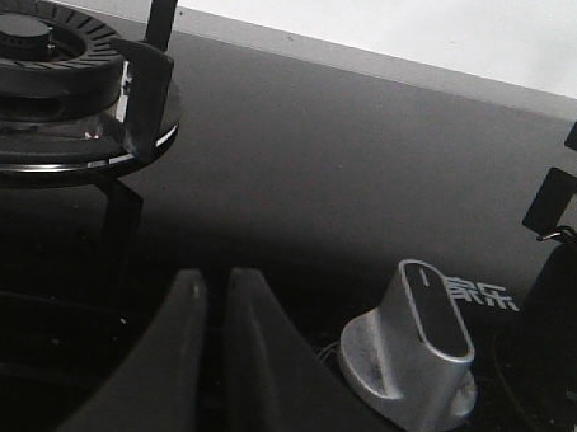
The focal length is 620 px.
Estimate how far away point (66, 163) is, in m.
0.271
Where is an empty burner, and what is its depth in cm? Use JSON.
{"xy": [5, 74], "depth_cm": 27.7}
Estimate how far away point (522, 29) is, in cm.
60.1
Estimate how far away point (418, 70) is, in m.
0.587
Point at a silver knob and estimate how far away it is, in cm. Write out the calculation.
Position in the image: (417, 347)
Edges: (371, 310), (475, 399)
Apparent size = √((475 - 371)² + (399 - 310)²) = 137 px
True size ≈ 4.1 cm
Distance = focal length · true size / apparent size = 620 · 4.1 / 137 = 18.6 cm
